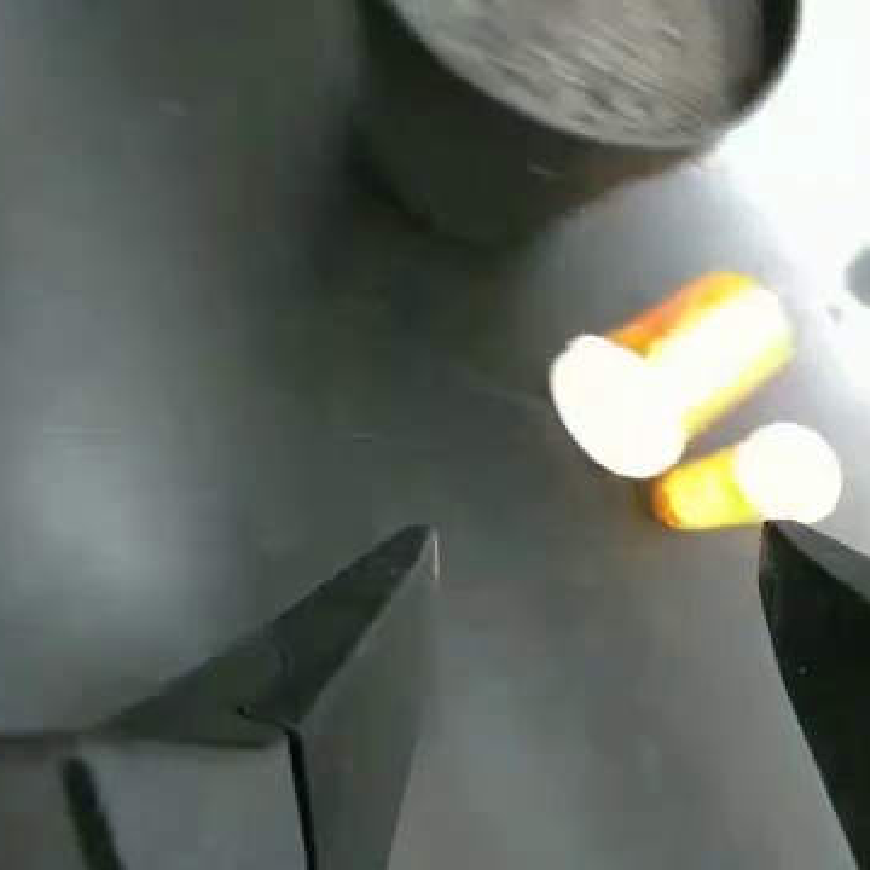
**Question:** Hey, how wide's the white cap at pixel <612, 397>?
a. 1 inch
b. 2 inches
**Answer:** b

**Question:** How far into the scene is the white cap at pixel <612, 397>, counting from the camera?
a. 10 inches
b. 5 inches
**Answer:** a

